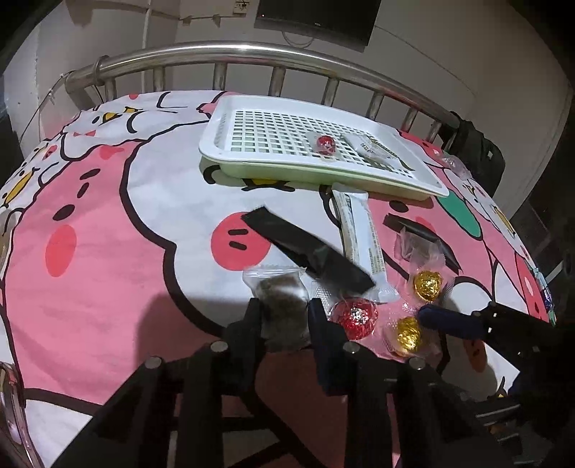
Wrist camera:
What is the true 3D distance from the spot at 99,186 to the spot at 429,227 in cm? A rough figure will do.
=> 37
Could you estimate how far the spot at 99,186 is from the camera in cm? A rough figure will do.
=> 15
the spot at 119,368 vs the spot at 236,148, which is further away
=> spot at 236,148
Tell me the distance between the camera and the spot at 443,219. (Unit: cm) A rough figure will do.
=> 25
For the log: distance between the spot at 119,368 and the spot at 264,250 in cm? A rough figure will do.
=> 12
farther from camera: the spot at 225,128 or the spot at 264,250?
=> spot at 225,128
